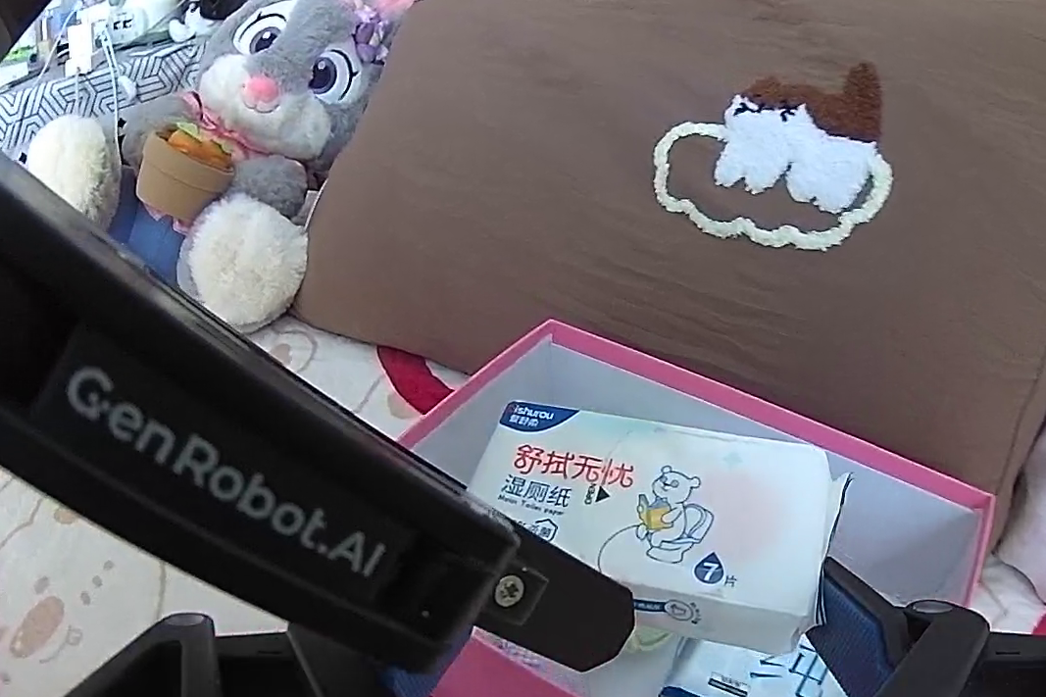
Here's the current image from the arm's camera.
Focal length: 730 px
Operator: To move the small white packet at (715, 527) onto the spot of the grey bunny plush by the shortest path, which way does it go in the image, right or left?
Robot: Left.
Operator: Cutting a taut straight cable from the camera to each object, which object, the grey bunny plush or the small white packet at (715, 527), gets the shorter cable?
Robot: The small white packet.
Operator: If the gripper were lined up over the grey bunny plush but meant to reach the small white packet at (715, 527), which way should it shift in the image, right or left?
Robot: Right.
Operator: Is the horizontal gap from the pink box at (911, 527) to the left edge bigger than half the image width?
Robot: Yes.
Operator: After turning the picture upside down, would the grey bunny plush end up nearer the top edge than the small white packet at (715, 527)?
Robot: No.
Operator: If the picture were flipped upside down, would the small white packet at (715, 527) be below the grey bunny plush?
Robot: No.
